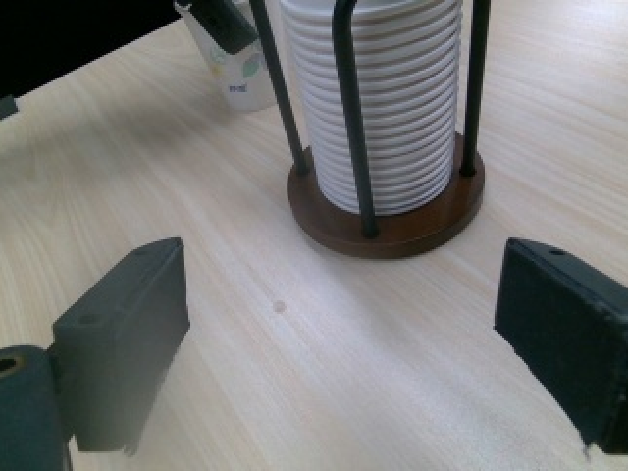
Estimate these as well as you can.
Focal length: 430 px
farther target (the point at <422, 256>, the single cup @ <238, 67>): The single cup @ <238, 67>.
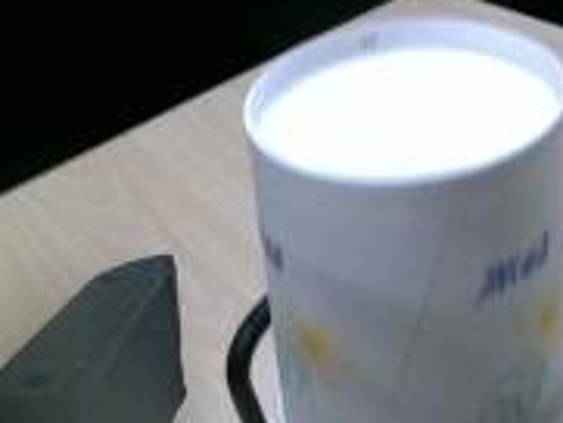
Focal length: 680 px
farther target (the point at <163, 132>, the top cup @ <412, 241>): The point at <163, 132>.
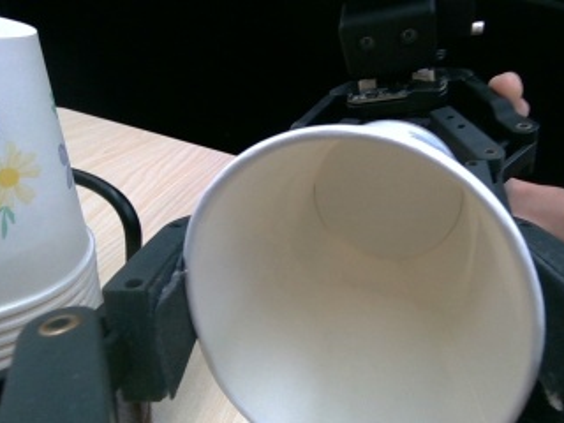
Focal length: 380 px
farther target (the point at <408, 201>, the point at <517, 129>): The point at <517, 129>.
